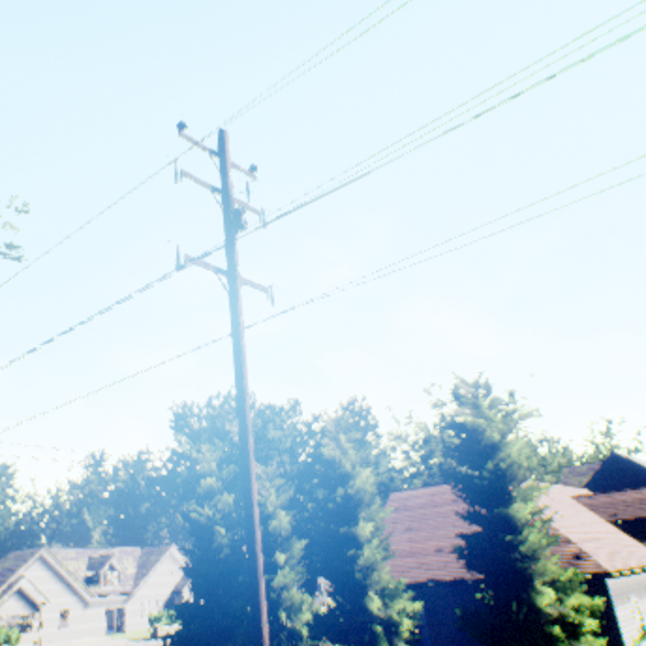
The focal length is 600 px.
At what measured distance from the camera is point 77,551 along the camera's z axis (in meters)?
58.8

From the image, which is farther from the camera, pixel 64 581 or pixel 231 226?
pixel 64 581

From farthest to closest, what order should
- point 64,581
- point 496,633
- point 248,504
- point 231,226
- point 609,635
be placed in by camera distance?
1. point 64,581
2. point 609,635
3. point 496,633
4. point 231,226
5. point 248,504

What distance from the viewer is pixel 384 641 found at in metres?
23.7

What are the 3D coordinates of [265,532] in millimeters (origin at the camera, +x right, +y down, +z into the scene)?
(-2913, 9738, 27930)

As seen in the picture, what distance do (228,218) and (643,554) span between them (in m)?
26.7

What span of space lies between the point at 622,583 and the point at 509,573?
572cm

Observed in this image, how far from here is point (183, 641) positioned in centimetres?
2815

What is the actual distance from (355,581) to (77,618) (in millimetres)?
39556

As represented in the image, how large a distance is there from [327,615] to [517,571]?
7524 mm

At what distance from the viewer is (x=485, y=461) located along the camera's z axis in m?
23.6

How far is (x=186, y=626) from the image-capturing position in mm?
28508

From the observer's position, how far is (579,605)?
70.4ft

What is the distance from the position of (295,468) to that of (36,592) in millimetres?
30389

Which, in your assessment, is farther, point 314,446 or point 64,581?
point 64,581

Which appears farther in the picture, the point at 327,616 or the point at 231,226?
the point at 327,616

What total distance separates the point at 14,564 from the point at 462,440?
45.7m

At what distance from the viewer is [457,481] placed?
23.8 metres

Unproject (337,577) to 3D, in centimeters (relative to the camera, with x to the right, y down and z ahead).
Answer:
(30, 1027, 2476)

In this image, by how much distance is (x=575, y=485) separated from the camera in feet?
185

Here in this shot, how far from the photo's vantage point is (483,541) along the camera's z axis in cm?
2209

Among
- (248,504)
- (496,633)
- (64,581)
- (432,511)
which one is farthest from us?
(64,581)

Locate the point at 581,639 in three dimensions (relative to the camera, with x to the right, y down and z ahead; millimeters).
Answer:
(8028, 10234, 21174)
